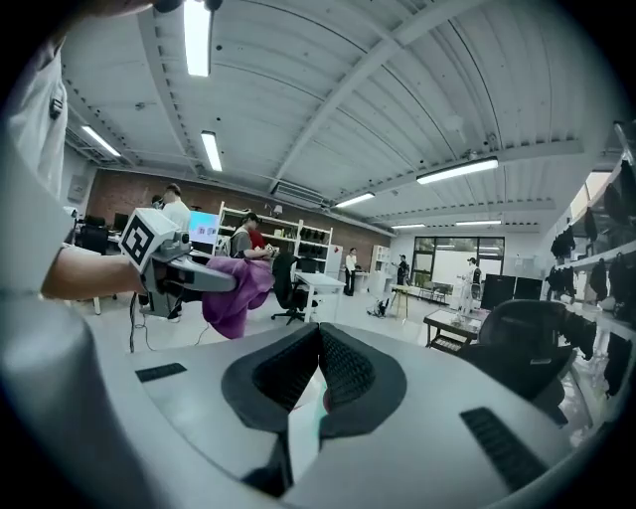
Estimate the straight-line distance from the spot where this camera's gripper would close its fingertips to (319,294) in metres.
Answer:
2.165

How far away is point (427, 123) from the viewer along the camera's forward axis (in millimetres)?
1255

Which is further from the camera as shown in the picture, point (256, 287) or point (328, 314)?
point (328, 314)

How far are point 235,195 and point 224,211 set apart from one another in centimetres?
74.3

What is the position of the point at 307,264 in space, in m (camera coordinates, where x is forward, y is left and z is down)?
(3.999, 0.283, 0.445)

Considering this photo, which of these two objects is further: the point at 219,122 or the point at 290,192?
the point at 290,192

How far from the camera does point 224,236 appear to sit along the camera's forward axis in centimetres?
325.6

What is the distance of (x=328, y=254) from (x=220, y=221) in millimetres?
3073

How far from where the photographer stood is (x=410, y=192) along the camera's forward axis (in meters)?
3.047

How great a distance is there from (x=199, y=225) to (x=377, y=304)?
463.5 cm

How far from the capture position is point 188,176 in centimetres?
315.0

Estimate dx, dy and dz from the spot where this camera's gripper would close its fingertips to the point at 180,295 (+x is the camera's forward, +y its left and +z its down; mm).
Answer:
(79, 213, 23)

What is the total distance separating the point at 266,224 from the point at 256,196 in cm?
91.7

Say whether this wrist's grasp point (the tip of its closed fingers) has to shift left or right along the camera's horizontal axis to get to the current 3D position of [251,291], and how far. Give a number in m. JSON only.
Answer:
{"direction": "left", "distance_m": 0.096}

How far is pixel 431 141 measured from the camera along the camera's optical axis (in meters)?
1.503

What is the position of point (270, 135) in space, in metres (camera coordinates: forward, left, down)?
(2.037, 0.760, -1.809)

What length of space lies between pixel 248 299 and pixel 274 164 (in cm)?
342.5

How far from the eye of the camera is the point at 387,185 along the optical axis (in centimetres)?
280.0

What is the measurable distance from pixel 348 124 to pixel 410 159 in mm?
1185

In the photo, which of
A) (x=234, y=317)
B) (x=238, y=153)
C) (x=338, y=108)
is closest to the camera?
(x=234, y=317)

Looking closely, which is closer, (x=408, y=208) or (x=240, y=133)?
(x=240, y=133)

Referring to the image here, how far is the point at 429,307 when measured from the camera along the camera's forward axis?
386.8cm

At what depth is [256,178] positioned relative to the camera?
140.18 inches

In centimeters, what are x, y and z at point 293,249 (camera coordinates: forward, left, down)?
(411.4, 67.4, 2.0)

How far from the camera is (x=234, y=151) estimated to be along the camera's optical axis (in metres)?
2.505

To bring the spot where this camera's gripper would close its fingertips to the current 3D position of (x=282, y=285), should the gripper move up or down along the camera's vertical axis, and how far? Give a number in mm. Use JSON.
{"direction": "down", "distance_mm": 487}

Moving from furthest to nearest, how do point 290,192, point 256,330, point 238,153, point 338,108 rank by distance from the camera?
point 290,192
point 238,153
point 256,330
point 338,108
